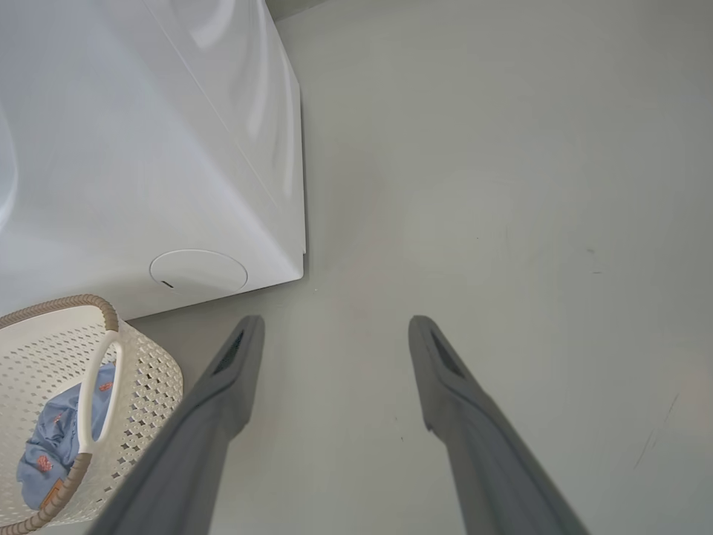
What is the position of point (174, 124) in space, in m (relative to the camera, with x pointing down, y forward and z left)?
(-0.100, 0.244, 0.126)

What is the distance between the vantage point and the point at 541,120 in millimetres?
495

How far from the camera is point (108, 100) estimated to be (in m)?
0.220

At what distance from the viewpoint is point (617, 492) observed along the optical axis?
29.4cm

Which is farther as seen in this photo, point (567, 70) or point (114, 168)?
point (567, 70)

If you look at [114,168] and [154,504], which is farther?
[114,168]

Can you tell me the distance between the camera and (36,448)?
0.377 meters

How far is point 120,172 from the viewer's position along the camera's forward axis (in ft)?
0.895

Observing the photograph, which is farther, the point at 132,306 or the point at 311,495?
the point at 132,306

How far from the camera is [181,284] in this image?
0.432 metres

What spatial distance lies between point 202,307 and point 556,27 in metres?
0.675

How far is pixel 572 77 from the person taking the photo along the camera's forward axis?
51.6 cm

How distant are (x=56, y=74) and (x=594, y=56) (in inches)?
24.74

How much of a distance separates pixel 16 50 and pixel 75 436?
397 mm

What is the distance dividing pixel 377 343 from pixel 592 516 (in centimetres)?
22.3

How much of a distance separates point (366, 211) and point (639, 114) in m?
0.347

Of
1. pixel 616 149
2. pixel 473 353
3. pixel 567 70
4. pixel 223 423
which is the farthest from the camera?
pixel 567 70

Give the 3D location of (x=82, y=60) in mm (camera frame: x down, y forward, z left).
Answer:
(-122, 197, 160)

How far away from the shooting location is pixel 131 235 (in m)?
0.340

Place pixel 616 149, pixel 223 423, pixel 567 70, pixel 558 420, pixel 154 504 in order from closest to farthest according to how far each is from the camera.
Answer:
pixel 154 504, pixel 223 423, pixel 558 420, pixel 616 149, pixel 567 70

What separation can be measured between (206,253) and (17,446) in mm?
383

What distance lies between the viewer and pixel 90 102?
219 millimetres

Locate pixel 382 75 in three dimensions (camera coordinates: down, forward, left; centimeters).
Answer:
(-33.0, 63.4, -4.3)
